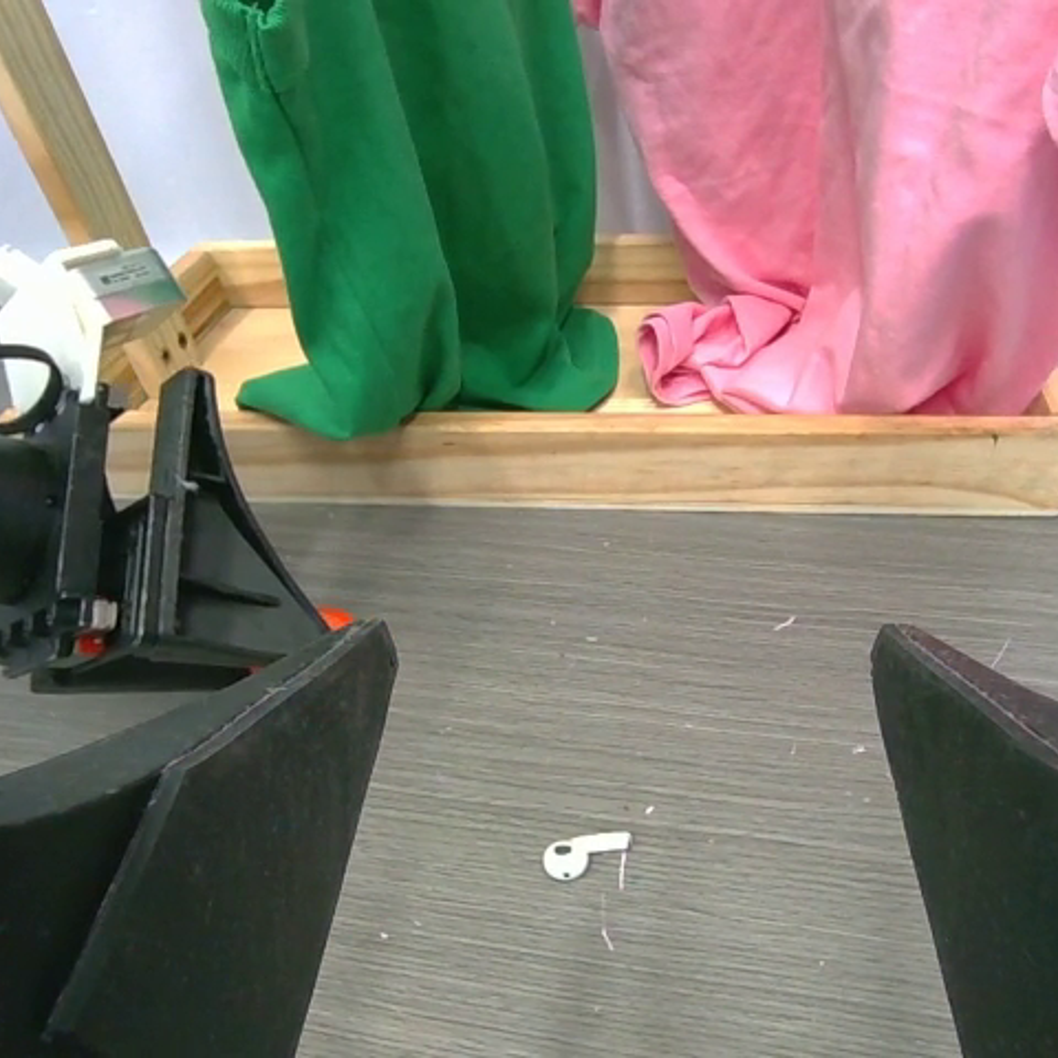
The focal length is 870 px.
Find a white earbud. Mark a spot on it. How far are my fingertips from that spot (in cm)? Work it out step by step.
Where the fingertips would meet: at (627, 643), depth ≈ 14.9 cm
White earbud: at (567, 858), depth ≈ 31.2 cm
Ahead = object depth - fingertip depth = 31.2 - 14.9 = 16.3 cm
Right of the fingertips ≈ -2.4 cm
Down from the fingertips ≈ 9.7 cm
Distance = sqrt(ahead^2 + right^2 + down^2) = sqrt(16.3^2 + (-2.4)^2 + 9.7^2) = 19.1 cm
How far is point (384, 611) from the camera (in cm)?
41.3
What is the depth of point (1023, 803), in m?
0.092
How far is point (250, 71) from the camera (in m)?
0.281
